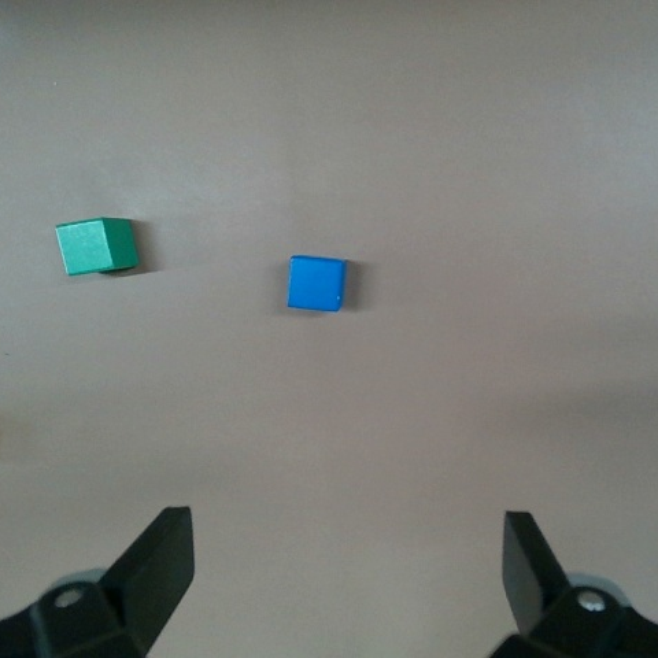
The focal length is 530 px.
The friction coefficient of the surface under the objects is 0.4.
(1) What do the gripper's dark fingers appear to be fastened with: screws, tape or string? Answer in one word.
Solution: Screws
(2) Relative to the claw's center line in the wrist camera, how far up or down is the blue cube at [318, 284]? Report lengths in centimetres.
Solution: Jog 6.4 cm up.
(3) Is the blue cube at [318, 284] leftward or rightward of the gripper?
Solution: That's left.
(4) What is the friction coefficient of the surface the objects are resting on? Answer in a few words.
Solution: It is 0.4
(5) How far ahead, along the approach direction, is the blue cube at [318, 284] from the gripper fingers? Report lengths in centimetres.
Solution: Around 35.7 cm forward.
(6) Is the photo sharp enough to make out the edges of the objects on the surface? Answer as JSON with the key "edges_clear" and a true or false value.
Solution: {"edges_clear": true}
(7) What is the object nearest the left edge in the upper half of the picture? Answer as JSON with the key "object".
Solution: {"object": "green cube"}
